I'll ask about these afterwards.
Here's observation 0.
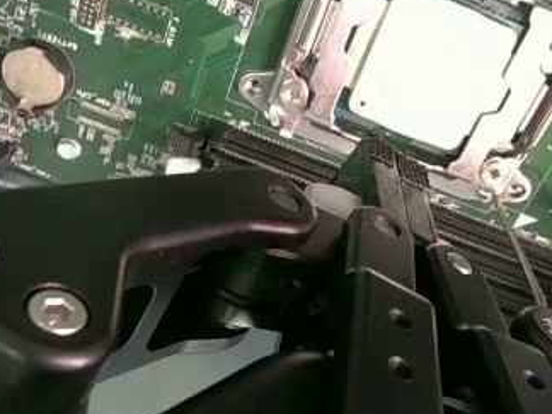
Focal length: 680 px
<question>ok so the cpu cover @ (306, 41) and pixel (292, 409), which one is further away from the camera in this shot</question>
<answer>cpu cover @ (306, 41)</answer>
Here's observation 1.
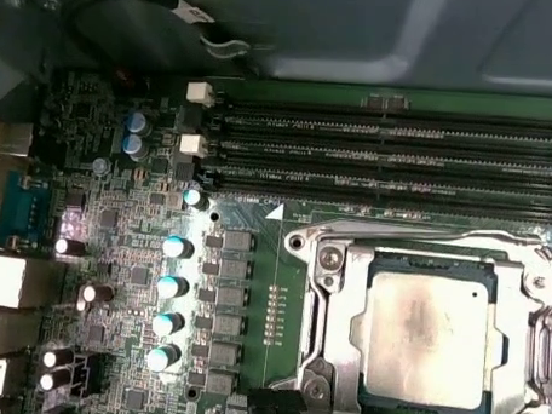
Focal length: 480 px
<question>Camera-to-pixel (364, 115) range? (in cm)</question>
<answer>18.4</answer>
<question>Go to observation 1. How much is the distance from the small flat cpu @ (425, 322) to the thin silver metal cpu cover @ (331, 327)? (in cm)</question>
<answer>3.1</answer>
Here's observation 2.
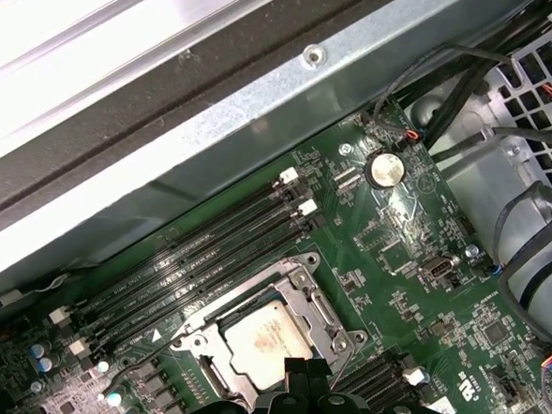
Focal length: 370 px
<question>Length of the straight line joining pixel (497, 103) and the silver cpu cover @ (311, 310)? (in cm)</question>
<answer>18.1</answer>
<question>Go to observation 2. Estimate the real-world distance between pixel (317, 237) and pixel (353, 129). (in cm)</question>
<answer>6.9</answer>
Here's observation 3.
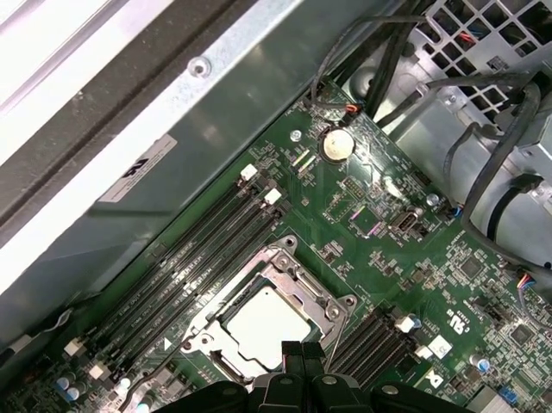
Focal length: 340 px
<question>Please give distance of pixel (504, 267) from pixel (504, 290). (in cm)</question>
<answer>1.6</answer>
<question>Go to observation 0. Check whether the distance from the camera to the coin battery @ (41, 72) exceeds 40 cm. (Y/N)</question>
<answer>N</answer>
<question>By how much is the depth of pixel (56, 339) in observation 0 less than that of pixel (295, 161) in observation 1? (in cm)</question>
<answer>11.3</answer>
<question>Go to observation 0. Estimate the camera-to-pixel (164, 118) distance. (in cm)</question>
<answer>22.7</answer>
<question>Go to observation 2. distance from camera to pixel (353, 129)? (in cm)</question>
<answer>22.6</answer>
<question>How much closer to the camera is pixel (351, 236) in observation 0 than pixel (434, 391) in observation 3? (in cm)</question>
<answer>11.3</answer>
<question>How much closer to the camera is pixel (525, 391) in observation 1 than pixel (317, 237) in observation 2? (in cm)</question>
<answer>6.2</answer>
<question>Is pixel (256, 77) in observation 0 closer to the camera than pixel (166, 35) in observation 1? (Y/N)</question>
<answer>N</answer>
